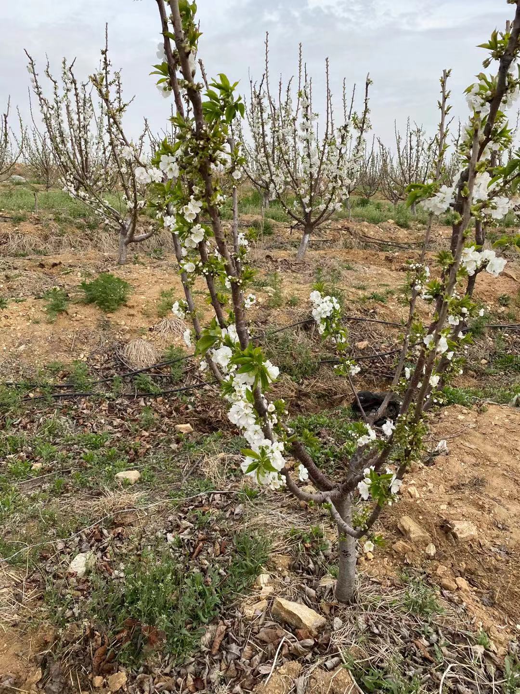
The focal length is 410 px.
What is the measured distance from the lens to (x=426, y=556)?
8.75 ft

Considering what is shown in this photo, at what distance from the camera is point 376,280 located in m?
7.65

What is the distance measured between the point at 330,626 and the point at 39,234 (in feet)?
29.5

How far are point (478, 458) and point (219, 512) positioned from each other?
2.17 meters

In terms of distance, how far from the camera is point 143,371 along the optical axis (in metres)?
5.02

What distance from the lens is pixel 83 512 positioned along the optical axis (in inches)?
121

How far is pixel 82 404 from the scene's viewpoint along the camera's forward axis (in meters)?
4.52

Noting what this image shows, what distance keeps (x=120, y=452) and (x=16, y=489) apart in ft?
2.83

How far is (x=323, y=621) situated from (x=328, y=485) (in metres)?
0.75

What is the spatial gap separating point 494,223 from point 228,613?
2.40 m

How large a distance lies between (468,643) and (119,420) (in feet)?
11.4

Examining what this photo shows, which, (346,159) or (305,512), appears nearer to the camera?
(305,512)

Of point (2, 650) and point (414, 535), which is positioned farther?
point (414, 535)

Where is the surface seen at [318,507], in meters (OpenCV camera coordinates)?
(0.44, 1.20, 3.07)

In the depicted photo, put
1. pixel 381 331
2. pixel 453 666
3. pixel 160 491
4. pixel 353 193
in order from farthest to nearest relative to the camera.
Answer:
1. pixel 353 193
2. pixel 381 331
3. pixel 160 491
4. pixel 453 666

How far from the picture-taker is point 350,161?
9.48 meters

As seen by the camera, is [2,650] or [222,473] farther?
[222,473]

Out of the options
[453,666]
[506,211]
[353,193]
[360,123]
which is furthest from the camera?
[353,193]

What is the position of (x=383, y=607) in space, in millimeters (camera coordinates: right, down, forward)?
(698, 1474, 2340)

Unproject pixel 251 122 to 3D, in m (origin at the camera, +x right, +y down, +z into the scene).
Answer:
(-0.25, -6.66, 12.23)

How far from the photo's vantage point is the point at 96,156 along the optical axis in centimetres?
1028

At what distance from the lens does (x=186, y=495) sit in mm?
3246

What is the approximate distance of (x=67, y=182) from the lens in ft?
26.0
